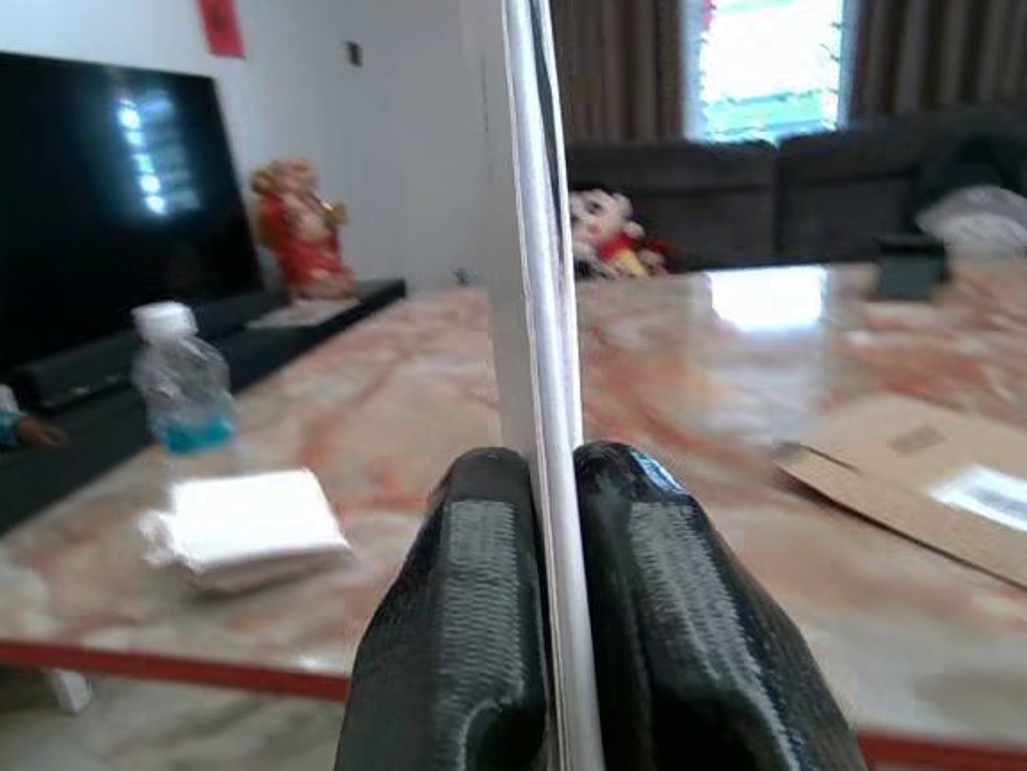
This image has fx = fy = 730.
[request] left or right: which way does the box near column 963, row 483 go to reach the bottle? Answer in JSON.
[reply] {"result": "left"}
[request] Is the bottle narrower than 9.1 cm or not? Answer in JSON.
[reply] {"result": true}
